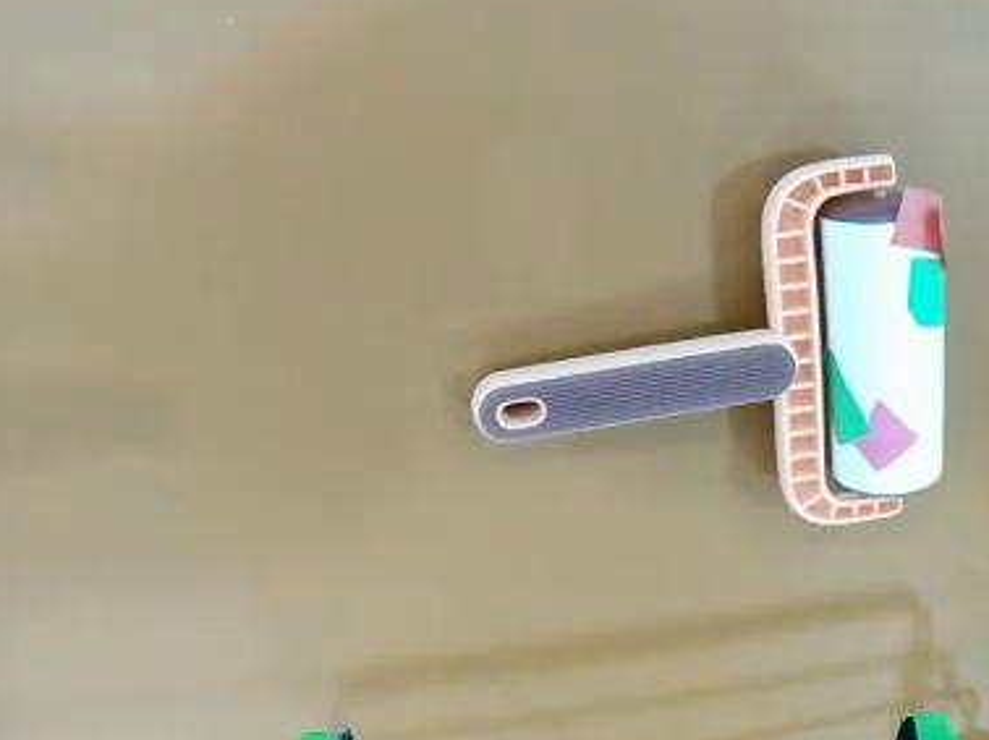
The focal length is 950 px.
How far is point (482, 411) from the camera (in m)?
0.328
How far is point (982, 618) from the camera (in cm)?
42.5
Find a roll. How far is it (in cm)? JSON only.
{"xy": [885, 288], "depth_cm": 31.0}
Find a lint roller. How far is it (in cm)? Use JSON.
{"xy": [851, 354], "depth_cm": 32.5}
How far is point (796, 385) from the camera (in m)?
0.339
